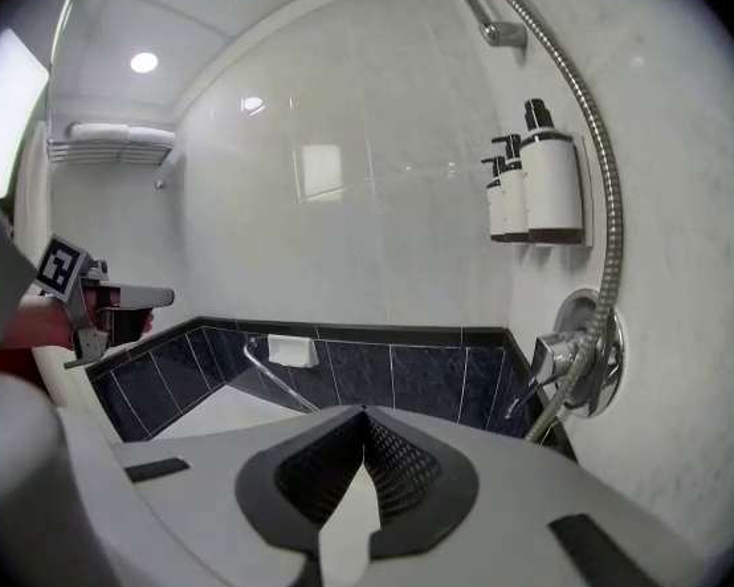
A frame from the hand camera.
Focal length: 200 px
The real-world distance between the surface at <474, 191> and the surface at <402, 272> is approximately 26.9 cm.
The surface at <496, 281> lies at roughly 44.5 cm from the camera.
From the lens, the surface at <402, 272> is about 52.3 cm away.
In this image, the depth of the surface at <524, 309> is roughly 36.1 cm.
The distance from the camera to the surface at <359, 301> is 58.9 cm.
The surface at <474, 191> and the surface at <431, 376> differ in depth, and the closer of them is the surface at <474, 191>.
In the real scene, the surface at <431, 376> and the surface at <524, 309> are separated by 34.2 cm, point to point.
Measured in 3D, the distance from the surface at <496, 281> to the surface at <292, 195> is 62.9 cm.
